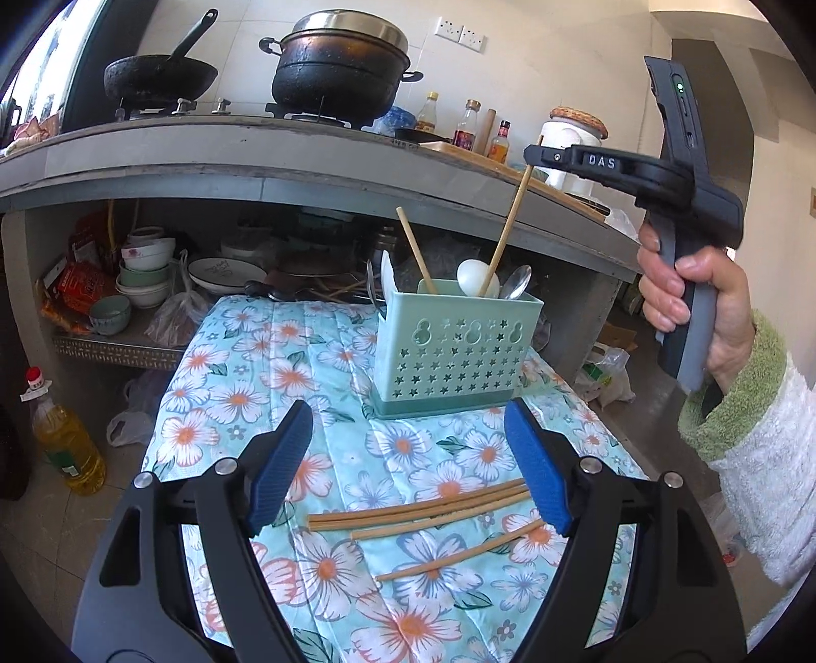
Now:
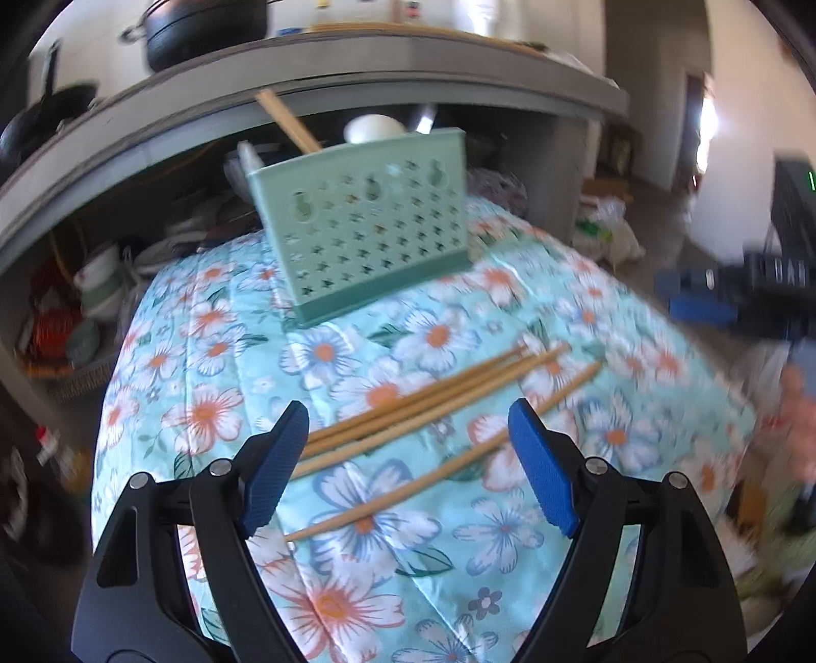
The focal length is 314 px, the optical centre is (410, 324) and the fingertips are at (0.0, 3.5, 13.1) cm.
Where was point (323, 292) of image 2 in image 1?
[407, 397]
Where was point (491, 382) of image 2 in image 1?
[520, 494]
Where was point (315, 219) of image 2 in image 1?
[428, 344]
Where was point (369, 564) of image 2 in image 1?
[437, 600]
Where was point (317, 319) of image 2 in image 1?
[394, 415]
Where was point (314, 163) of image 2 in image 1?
[441, 303]
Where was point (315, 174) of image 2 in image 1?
[440, 311]
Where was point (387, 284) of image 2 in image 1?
[452, 403]
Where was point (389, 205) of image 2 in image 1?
[478, 348]
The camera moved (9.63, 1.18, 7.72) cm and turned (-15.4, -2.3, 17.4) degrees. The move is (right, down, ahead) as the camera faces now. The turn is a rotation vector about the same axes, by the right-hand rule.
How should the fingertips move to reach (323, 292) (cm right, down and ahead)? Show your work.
In image 1: (407, 397)
Lens distortion: small
With the camera's turn undone = (407, 397) rotated by (15.4, 2.3, -17.4) degrees = (428, 308)
Shift in x = 428 - 323 = 105 px
Pixels from centre = 428 - 410 = 18 px
Depth = (focal length × move right - pixels from centre × move ahead) / shift = (314 × 9.63 - 18 × 7.72) / 105 = (3023.82 - 138.96) / 105 = 2884.86 / 105 = 27.5 cm
Right of the camera ≈ -7.8 cm
Down from the camera ≈ -2.9 cm
Offset = (right, down, depth) - fingertips = (-7.8, -2.9, 27.5) - (0.0, 3.5, 13.1) = (-7.8, -6.4, 14.4) cm
Between the fingers? no
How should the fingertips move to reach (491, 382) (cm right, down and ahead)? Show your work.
In image 1: (520, 494)
Lens distortion: too large to triangulate
Depth by eye ≈ 20.6 cm
Right of the camera ≈ 5.5 cm
Down from the camera ≈ 3.9 cm
Offset = (right, down, depth) - fingertips = (5.5, 3.9, 20.6) - (0.0, 3.5, 13.1) = (5.5, 0.4, 7.5) cm
Between the fingers? no
